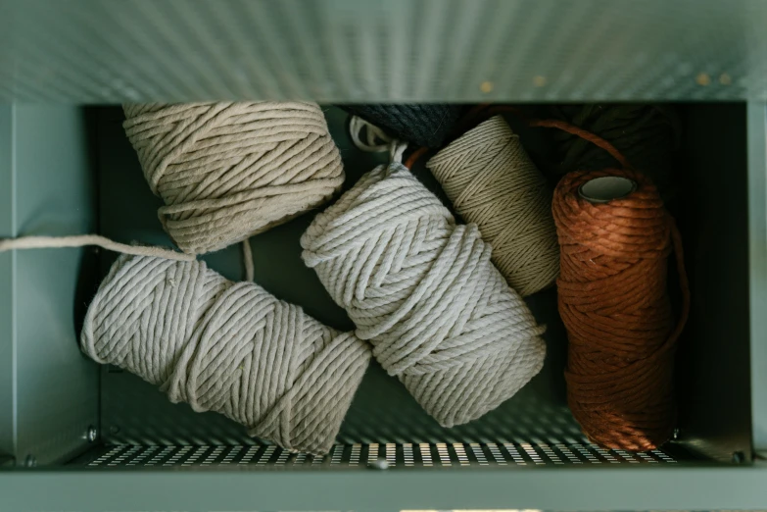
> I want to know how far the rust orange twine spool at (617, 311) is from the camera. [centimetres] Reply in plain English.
60.0 centimeters.
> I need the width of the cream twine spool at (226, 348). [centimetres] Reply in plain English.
About 9.6 centimeters, judging by the image.
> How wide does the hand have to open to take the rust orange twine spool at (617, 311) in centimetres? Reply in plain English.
It's about 8.8 centimeters across.
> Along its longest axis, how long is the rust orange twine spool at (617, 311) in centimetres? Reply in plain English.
About 21.3 centimeters, I think.
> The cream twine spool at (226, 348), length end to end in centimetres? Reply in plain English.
I make the cream twine spool at (226, 348) about 19.3 centimeters.
